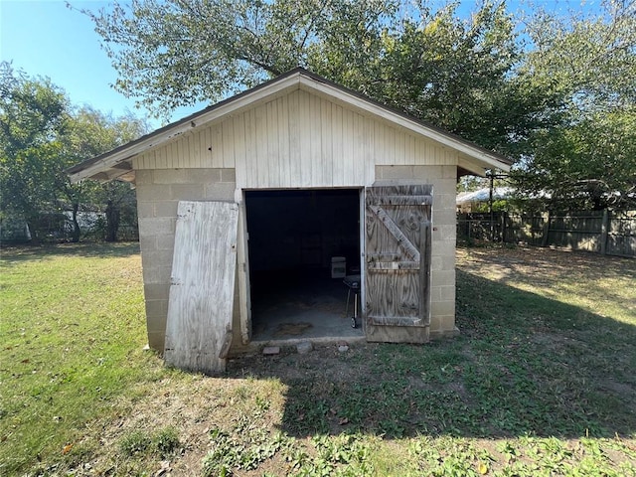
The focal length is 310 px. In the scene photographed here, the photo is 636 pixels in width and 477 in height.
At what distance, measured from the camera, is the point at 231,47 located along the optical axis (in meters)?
9.81

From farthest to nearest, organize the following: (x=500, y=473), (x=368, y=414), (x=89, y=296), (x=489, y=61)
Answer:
(x=489, y=61) → (x=89, y=296) → (x=368, y=414) → (x=500, y=473)

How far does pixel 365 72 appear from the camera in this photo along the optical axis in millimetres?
9375

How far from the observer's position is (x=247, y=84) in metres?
11.6

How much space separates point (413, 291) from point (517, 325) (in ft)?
7.33

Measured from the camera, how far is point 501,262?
1123cm

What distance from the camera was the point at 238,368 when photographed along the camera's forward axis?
4020mm

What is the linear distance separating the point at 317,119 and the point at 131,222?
19.9 metres

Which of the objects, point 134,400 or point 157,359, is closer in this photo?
point 134,400

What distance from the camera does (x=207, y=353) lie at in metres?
3.93

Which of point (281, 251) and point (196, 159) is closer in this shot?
point (196, 159)

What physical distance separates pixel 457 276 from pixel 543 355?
4874mm

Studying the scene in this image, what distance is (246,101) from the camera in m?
3.97

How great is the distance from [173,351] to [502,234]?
56.0 feet

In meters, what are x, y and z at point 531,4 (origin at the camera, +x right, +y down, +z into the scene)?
(8.16, -8.96, 12.04)

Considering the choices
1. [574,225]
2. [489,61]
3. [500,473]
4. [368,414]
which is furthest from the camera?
[574,225]

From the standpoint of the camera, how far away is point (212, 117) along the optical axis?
3943 millimetres

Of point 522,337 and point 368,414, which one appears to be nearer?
point 368,414

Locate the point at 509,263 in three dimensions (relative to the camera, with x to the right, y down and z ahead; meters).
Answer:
(6.70, 0.89, 11.02)

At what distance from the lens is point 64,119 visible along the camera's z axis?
61.3 feet

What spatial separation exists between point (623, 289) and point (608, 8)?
10.3 m

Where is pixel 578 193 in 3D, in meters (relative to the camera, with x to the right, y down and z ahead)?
(11.44, -1.98, 13.79)

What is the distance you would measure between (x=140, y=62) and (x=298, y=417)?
1187cm
